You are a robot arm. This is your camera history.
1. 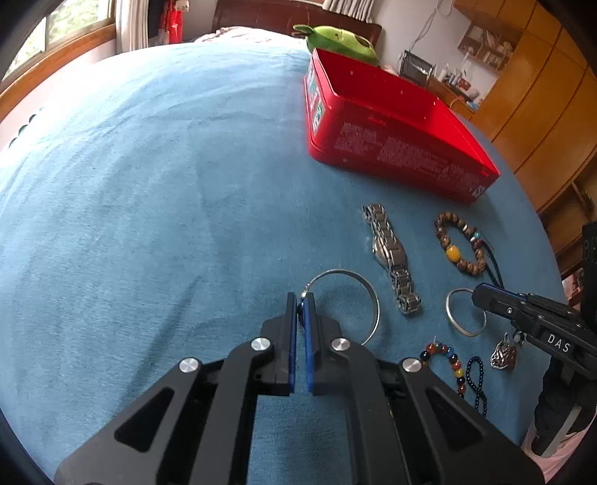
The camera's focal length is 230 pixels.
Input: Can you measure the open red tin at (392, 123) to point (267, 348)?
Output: Around 7.5 inches.
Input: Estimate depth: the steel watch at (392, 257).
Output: Around 6.4 inches.
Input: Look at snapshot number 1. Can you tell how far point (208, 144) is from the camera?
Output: Around 7.2 inches.
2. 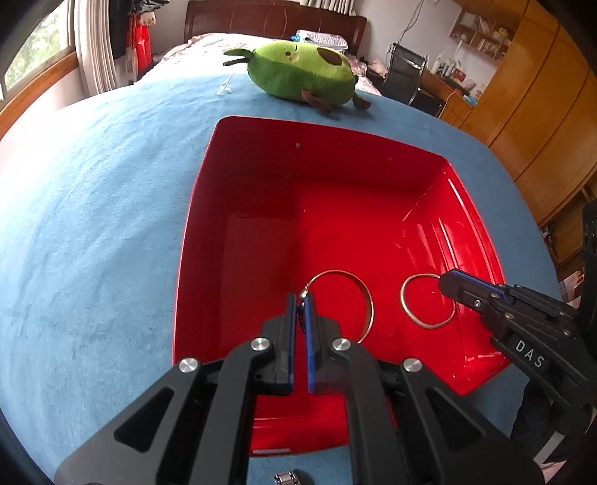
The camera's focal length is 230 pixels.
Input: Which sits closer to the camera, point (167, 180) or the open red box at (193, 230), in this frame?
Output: The open red box at (193, 230).
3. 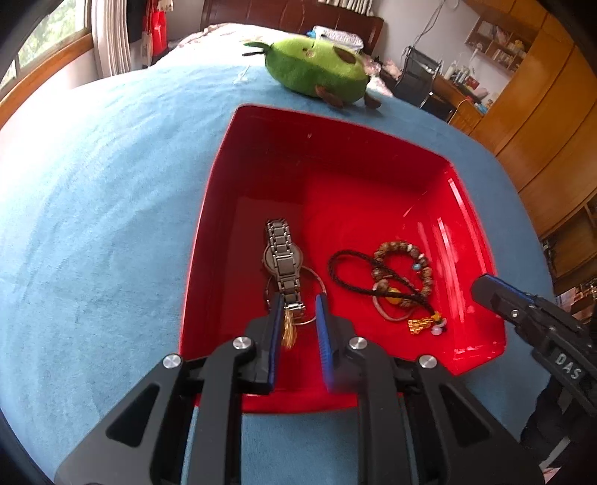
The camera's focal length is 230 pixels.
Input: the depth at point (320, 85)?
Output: Around 12.0 inches.
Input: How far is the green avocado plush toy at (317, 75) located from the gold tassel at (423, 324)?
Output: Around 14.5 inches.
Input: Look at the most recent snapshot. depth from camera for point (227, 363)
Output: Around 2.6 inches.
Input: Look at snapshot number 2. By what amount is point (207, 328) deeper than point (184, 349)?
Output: Around 1.9 inches.
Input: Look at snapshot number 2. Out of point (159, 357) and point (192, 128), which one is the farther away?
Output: Point (192, 128).
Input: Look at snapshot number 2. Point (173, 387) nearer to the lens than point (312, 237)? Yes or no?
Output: Yes.
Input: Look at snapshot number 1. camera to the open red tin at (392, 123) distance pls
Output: Around 6.5 inches.
